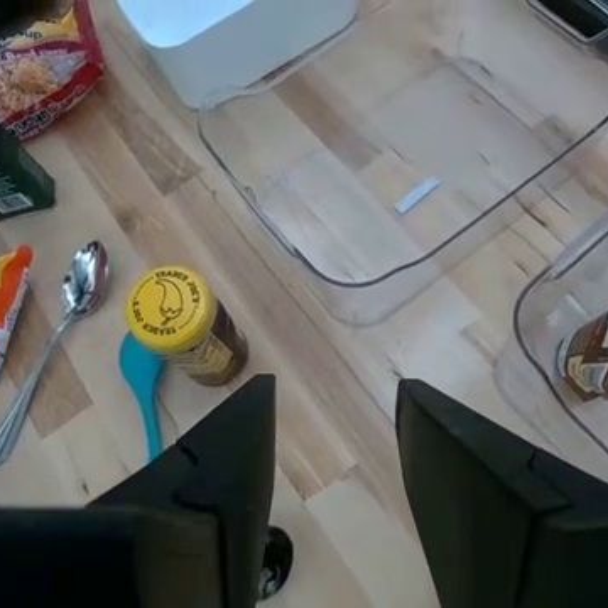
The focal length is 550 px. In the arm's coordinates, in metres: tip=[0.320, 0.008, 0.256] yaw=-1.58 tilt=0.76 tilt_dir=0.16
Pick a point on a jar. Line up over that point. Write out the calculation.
Jar: at (179, 320)
Spot straight below the gripper: (370, 489)
Gap right in the picture ≈ -0.096 m
Gap up in the picture ≈ 0.081 m
Picture right, in the arm's axes = (cos(yaw), sin(yaw)) = (cos(-1.58), sin(-1.58)) = (-0.009, -1.000)
Picture up, in the arm's axes = (-sin(yaw), cos(yaw)) = (1.000, -0.009)
Move = gap right × picture right + gap up × picture up = -0.096 × (-0.009, -1.000) + 0.081 × (1.000, -0.009) = (0.082, 0.095) m
New position = tip + move = (0.320, 0.008) + (0.082, 0.095) = (0.402, 0.103) m
Distance to move = √(0.082² + 0.095²) = 0.125 m
Lined up before moving (within 0.02 m)? 0.125 ≥ 0.02, so no
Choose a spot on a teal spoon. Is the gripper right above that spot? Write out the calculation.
Teal spoon: at (139, 372)
Spot straight below the gripper: (370, 489)
Gap right in the picture ≈ -0.160 m
Gap up in the picture ≈ 0.081 m
Picture right, in the arm's axes = (cos(yaw), sin(yaw)) = (cos(-1.58), sin(-1.58)) = (-0.009, -1.000)
Picture up, in the arm's axes = (-sin(yaw), cos(yaw)) = (1.000, -0.009)
Move = gap right × picture right + gap up × picture up = -0.160 × (-0.009, -1.000) + 0.081 × (1.000, -0.009) = (0.082, 0.159) m
New position = tip + move = (0.320, 0.008) + (0.082, 0.159) = (0.402, 0.167) m
Distance to move = √(0.082² + 0.159²) = 0.179 m
Lined up (within 0.02 m)? 0.179 ≥ 0.02, so no
